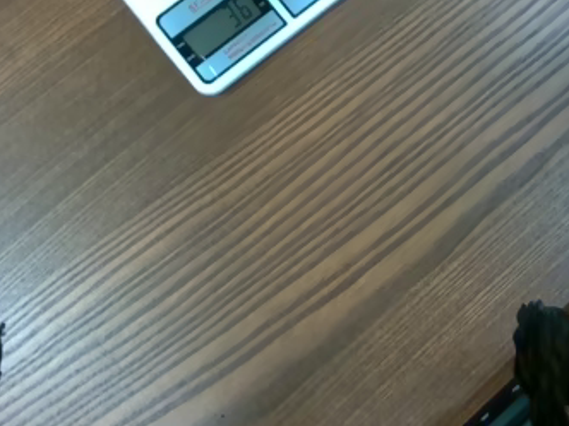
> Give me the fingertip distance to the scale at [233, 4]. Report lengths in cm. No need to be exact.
I estimate 29 centimeters.
